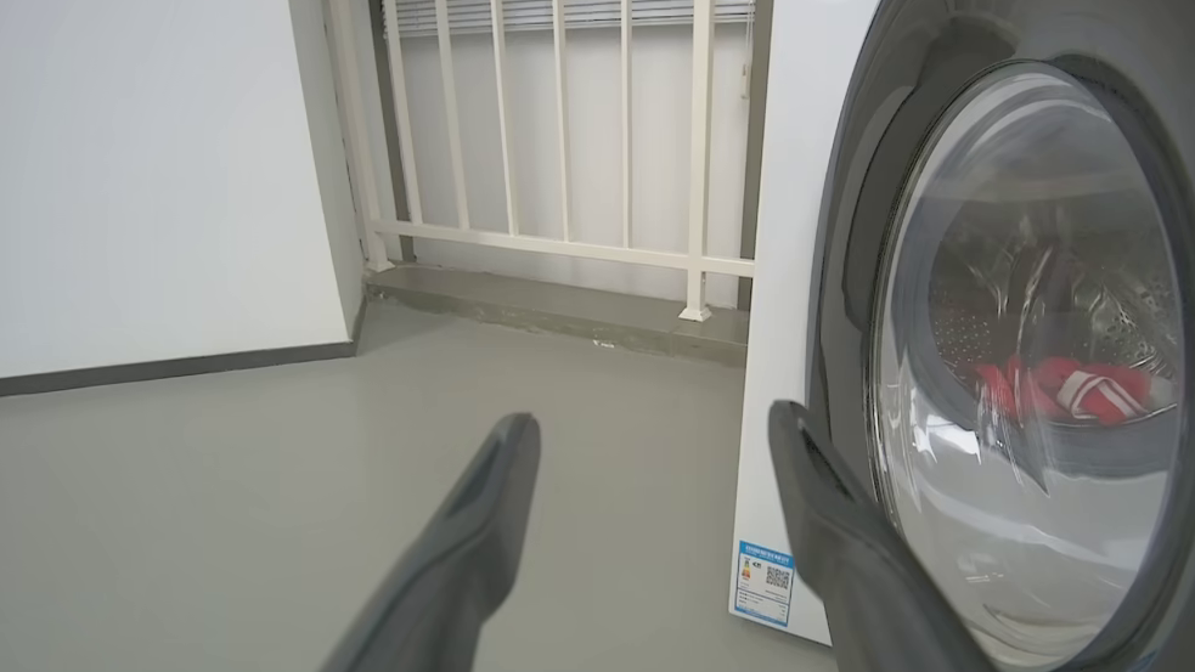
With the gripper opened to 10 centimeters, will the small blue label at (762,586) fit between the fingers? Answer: Yes
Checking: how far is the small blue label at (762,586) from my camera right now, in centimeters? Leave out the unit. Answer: 64.1
